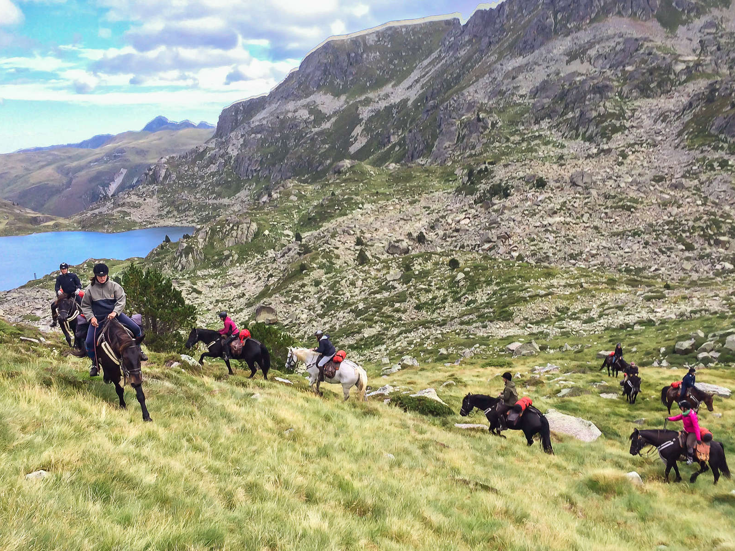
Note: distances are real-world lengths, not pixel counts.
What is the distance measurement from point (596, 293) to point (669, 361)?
1570cm

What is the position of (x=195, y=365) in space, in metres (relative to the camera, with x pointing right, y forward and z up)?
(-8.15, 19.53, -4.26)

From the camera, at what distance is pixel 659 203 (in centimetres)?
6035

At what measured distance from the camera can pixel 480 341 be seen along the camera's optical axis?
38.3 m

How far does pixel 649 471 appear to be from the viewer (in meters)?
14.1

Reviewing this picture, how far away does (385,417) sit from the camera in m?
16.0

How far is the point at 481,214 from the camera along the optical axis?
245 ft

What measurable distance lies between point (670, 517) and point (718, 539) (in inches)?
45.3

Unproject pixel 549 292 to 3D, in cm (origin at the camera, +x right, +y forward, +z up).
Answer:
(1982, 4410, -185)

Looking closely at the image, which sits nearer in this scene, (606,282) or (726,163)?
(606,282)

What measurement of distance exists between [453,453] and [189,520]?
919 cm

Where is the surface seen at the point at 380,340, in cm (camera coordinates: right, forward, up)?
(144, 4385, -694)

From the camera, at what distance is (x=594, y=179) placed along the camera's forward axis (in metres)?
72.0

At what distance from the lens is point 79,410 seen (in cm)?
837

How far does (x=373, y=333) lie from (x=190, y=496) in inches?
1564

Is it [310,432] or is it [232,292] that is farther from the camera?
[232,292]

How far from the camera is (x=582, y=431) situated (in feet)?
59.4

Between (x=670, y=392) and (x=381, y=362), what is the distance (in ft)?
73.8

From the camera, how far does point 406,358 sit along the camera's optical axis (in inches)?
1459

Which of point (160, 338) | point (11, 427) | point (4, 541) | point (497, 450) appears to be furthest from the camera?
point (160, 338)

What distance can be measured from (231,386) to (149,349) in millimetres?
14555

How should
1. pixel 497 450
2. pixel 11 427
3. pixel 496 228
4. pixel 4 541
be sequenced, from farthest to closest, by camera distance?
pixel 496 228
pixel 497 450
pixel 11 427
pixel 4 541

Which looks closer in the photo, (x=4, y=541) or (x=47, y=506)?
(x=4, y=541)
